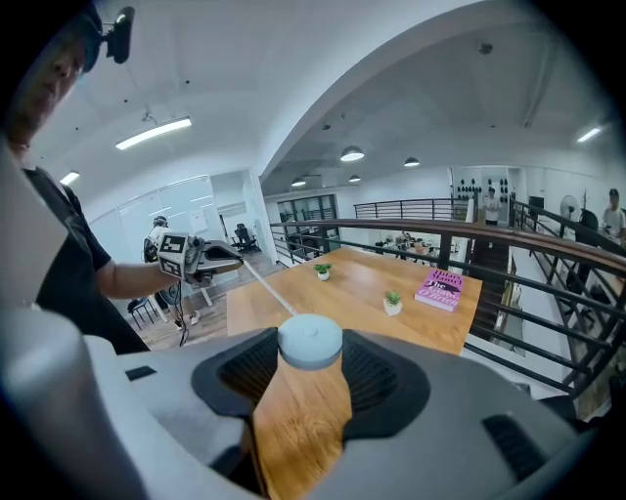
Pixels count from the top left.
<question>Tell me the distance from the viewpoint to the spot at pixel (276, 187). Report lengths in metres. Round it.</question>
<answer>5.2 meters</answer>
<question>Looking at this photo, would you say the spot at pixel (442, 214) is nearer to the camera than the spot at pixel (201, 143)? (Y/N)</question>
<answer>N</answer>
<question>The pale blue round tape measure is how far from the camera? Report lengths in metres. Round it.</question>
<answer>0.1 meters</answer>
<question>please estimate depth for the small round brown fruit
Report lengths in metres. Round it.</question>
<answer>not in this picture</answer>
